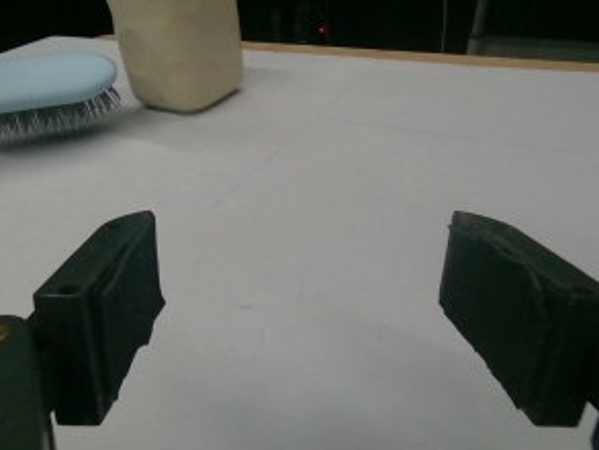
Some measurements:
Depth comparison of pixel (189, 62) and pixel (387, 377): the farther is pixel (189, 62).
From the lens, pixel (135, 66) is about 345 millimetres away.
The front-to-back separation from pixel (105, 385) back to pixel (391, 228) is 152 millimetres.
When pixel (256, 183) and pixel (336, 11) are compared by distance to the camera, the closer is pixel (256, 183).
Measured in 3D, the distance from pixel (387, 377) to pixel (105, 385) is 109 millimetres.
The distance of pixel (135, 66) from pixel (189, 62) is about 51 millimetres.
